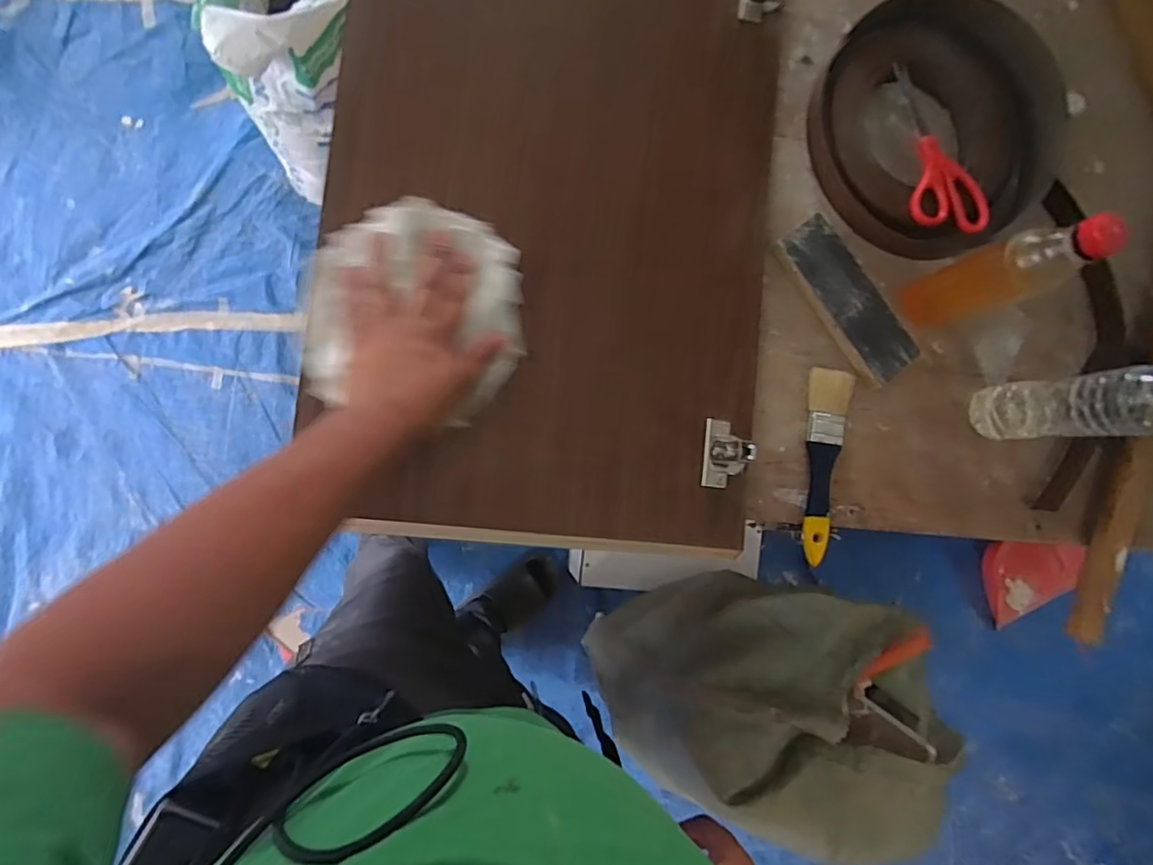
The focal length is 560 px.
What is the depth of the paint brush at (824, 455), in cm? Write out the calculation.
Edges: (839, 370), (807, 566)
True span across the line of sight ~ 19.3 cm
Span in the image = sqrt((839 - 807)**2 + (566 - 370)**2) = 199 px
Distance = focal length * true span / span in the image = 560 * 19.3 / 199 = 54.3 cm
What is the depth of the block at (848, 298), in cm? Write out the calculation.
Edges: (795, 227), (898, 373)
True span across the line of sight ~ 17.4 cm
Span in the image = sqrt((898 - 795)**2 + (373 - 227)**2) = 179 px
Distance = focal length * true span / span in the image = 560 * 17.4 / 179 = 54.4 cm
